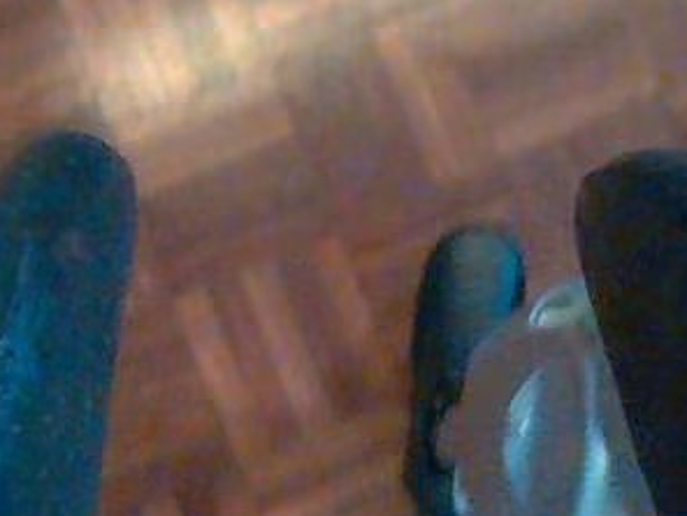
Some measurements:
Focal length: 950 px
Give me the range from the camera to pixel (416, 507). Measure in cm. 66.6cm, roughly.
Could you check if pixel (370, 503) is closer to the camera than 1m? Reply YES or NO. YES.
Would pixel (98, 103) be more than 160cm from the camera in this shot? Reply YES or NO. NO.
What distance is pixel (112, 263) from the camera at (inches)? Roughly 3.5in.
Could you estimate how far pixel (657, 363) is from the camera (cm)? I'd say 9.0cm.
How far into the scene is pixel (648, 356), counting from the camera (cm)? It's roughly 9.3cm from the lens.
